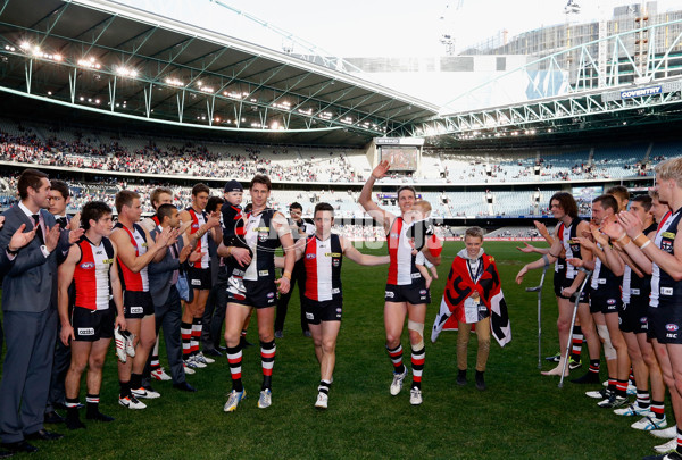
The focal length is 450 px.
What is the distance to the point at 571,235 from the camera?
22.8 feet

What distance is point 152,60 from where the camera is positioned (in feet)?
113

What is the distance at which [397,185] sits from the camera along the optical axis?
61.6 m

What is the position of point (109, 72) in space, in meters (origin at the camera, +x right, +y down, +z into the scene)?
(-17.04, -11.64, 33.03)

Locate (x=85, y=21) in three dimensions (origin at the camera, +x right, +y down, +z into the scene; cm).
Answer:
(-1593, -1306, 2800)

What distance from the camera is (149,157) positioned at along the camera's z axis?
155ft

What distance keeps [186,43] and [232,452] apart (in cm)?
3297

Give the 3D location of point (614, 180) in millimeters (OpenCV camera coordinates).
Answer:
(32903, -6020, 53969)

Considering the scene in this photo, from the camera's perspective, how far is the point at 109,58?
109ft

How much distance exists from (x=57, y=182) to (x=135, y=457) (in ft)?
12.1

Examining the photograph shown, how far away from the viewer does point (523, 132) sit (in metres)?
54.9

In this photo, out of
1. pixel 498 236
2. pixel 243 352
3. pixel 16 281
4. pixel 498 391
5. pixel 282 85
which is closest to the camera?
pixel 16 281

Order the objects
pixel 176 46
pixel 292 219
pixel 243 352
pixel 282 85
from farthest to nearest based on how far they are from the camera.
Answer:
pixel 282 85 → pixel 176 46 → pixel 292 219 → pixel 243 352

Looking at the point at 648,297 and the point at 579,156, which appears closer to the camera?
the point at 648,297

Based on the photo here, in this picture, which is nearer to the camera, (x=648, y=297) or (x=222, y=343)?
(x=648, y=297)

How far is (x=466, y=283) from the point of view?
261 inches

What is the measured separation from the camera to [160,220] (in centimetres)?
656

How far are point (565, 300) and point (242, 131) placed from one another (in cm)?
4300

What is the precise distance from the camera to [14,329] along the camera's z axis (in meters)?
4.48

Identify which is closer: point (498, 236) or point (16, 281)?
point (16, 281)

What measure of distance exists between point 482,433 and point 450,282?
7.51 feet

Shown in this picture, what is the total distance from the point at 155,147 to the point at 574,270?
49.2 m

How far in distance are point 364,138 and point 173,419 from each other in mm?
57201
